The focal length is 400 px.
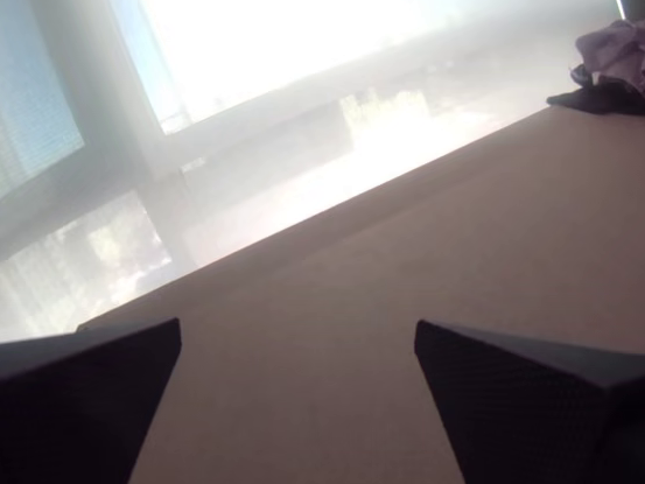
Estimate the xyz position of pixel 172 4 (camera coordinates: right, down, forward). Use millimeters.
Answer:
(-240, -388, 539)

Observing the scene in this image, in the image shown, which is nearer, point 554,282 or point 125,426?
point 125,426

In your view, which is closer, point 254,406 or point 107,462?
point 107,462

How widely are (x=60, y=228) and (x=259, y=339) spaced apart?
0.485 m

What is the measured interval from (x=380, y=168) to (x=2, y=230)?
0.715 m

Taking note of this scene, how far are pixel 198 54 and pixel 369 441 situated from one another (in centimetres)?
60.3

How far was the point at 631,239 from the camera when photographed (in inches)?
10.22

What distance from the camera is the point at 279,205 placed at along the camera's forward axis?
2.299 ft

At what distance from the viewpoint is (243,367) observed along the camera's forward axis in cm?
31.6

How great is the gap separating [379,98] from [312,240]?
0.358 metres

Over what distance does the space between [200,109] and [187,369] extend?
439 millimetres

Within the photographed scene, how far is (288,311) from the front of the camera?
366 mm

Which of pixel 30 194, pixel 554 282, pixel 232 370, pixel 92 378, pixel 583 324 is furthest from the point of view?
pixel 30 194

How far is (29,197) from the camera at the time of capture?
0.559 metres

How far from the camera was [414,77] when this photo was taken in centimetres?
69.9

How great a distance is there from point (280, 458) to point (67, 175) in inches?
23.10

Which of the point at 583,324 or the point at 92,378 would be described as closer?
the point at 92,378

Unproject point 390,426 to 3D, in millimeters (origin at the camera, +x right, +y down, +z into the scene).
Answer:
(42, 111, 222)

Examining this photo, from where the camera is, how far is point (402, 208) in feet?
1.534

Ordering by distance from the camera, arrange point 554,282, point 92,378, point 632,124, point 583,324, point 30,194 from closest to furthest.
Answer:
point 92,378 < point 583,324 < point 554,282 < point 632,124 < point 30,194

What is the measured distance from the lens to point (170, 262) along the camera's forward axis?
67.5 cm

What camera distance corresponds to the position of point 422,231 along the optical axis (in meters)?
0.403

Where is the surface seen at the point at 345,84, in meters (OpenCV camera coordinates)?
(0.043, -0.275, 0.667)
